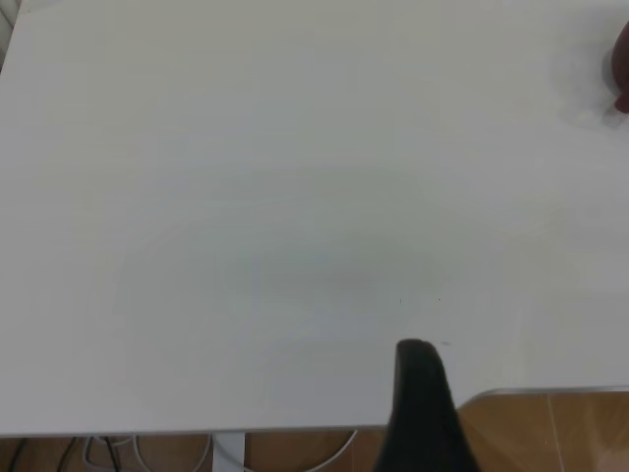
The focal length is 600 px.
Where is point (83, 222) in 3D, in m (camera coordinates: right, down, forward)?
(-0.212, -0.018, 0.540)

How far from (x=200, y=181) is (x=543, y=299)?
316mm

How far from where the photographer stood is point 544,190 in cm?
53.7

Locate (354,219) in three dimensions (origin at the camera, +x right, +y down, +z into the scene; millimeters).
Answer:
(29, -21, 532)

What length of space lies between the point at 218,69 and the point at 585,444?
3.741ft

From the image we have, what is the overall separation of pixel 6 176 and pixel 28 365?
0.612 ft

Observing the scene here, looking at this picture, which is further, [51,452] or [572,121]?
[51,452]

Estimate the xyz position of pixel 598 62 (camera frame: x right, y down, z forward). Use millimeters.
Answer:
(271, -178, 596)

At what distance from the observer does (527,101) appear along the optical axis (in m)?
0.579

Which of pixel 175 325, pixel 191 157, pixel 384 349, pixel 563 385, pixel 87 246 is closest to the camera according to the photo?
pixel 384 349

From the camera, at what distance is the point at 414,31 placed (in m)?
0.622

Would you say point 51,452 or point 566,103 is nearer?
point 566,103

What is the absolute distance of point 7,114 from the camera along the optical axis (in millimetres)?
594

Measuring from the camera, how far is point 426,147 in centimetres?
56.1

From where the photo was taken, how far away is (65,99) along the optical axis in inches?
23.58

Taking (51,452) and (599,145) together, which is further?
(51,452)

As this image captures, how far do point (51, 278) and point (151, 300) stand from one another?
0.296 ft

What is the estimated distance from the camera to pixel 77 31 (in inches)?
25.08

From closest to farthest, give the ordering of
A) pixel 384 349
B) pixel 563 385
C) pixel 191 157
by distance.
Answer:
pixel 384 349 < pixel 563 385 < pixel 191 157

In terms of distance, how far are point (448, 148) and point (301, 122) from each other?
142 mm

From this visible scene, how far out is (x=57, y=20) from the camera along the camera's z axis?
64.6 centimetres

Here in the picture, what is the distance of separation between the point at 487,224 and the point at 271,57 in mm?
275

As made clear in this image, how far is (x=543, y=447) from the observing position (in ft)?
4.280
